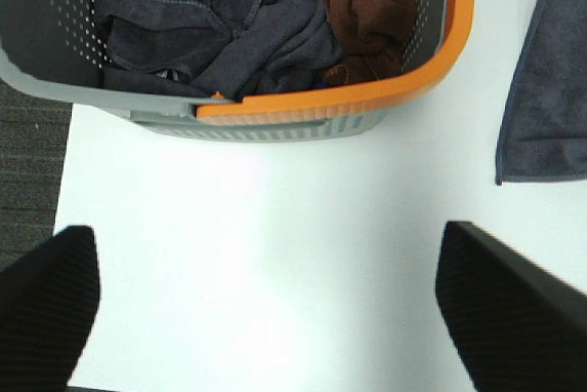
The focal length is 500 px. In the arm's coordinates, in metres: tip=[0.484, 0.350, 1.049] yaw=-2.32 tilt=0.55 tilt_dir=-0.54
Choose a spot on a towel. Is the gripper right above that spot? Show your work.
Towel: pixel (557, 99)
Going straight down, the gripper lands at: (305, 228)
Offset right in the picture: about 0.213 m
Offset up in the picture: about 0.110 m
Picture right, in the arm's axes = (cos(yaw), sin(yaw)) = (cos(-2.32), sin(-2.32)) = (-0.681, -0.732)
Picture up, in the arm's axes = (-sin(yaw), cos(yaw)) = (0.732, -0.681)
Move = offset right * picture right + offset up * picture up = 0.213 * (-0.681, -0.732) + 0.110 * (0.732, -0.681) = (-0.065, -0.231) m
Target = tip + move = (0.484, 0.350) + (-0.065, -0.231) = (0.419, 0.119) m
Distance to move = sqrt((-0.065)^2 + (-0.231)^2) = 0.240 m
Lined up (within 0.02 m)? 0.240 >= 0.02, so no
